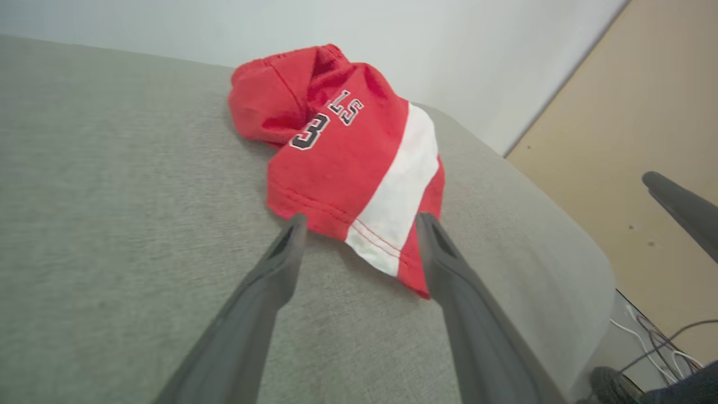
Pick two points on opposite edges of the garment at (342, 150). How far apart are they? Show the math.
Actual size ≈ 18.6 cm
Endpoints: (232, 88), (440, 206)
Apparent size = √((440 − 232)² + (206 − 88)²) = 239 px
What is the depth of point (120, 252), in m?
0.127
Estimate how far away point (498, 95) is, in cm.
94.7
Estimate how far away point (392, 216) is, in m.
0.176
